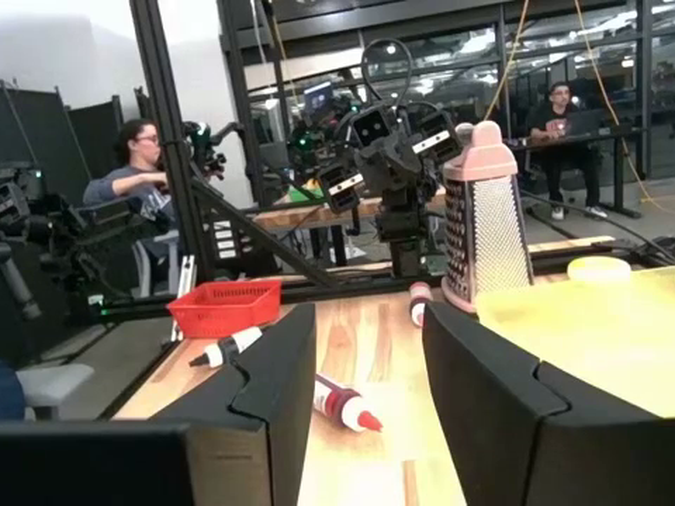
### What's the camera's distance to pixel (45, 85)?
about 3471 millimetres

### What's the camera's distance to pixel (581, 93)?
about 4116 millimetres

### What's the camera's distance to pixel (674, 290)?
about 531 millimetres

